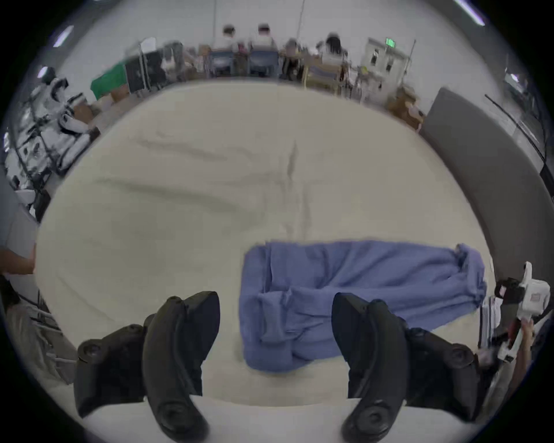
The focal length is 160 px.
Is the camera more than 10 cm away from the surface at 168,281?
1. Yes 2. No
1
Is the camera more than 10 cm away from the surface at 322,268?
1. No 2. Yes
2
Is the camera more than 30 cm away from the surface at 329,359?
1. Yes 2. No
2
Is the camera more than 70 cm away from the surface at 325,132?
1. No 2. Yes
1
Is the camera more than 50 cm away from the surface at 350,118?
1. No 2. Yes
2
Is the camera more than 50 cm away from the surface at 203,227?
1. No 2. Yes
1
